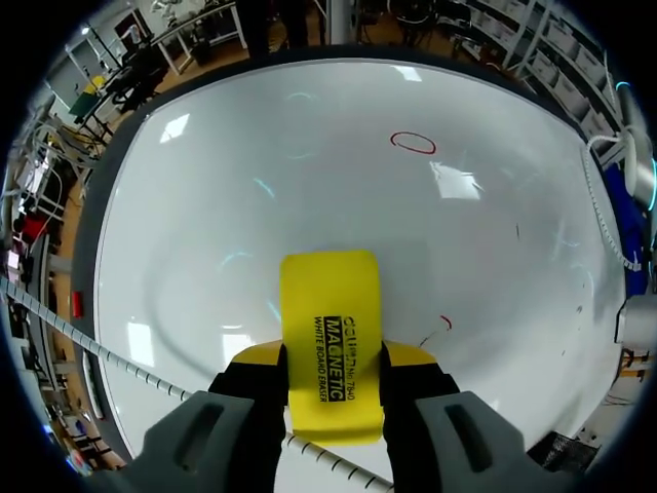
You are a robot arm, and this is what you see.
(1) In this picture, how far from the camera is the short red stroke at (449, 323)?
(A) 1.3 inches
(B) 4.7 inches
(C) 2.5 inches
Solution: (B) 4.7 inches
(2) Distance of the spot at (327, 219) from the lens?
(A) 8.5 inches
(B) 5.5 inches
Solution: (B) 5.5 inches
(3) The short red stroke at (449, 323) to the spot at (354, 289), how far?
(A) 1.6 inches
(B) 3.0 inches
Solution: (B) 3.0 inches
(4) Based on this photo, what's the distance between the spot at (303, 315) and the spot at (327, 219)?
(A) 2.7 inches
(B) 4.5 inches
Solution: (A) 2.7 inches
(5) How much distance separates the camera from the spot at (303, 315)?
(A) 1.9 inches
(B) 3.7 inches
Solution: (B) 3.7 inches
(6) Estimate the distance from the camera to the spot at (460, 289).
(A) 4.9 inches
(B) 6.9 inches
Solution: (A) 4.9 inches
(7) The spot at (242, 155) — depth?
(A) 6.2 inches
(B) 3.5 inches
Solution: (A) 6.2 inches
(8) Estimate how far from the lens the spot at (162, 226) is.
(A) 2.6 inches
(B) 8.6 inches
(C) 5.8 inches
(D) 3.9 inches
Solution: (C) 5.8 inches
